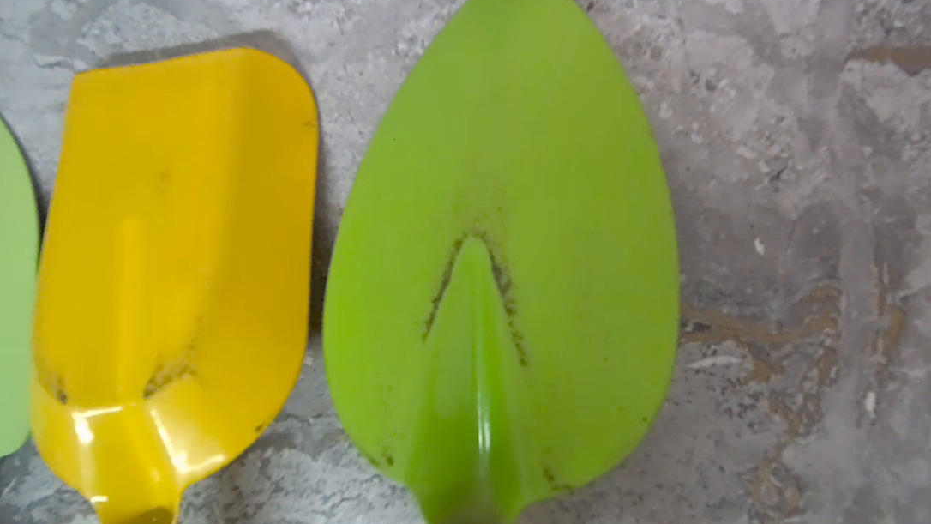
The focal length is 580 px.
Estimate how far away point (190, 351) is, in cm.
11.3
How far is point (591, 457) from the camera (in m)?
0.100
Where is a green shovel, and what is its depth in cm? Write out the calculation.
Position in the image: (505, 265)
Edge pixels: (332, 391), (665, 391)
Size in the image = 665 - 332 = 333 px
Real size: about 6.6 cm
Distance from the camera = focal length * real size / size in the image = 580 * 6.6 / 333 = 11.5 cm
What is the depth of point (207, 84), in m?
0.127
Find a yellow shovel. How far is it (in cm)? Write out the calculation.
Position in the image: (179, 229)
Edge pixels: (32, 424), (257, 436)
Size in the image = sqrt((257 - 32)^2 + (436 - 424)^2) = 225 px
Real size: about 4.7 cm
Distance from the camera = focal length * real size / size in the image = 580 * 4.7 / 225 = 12.1 cm
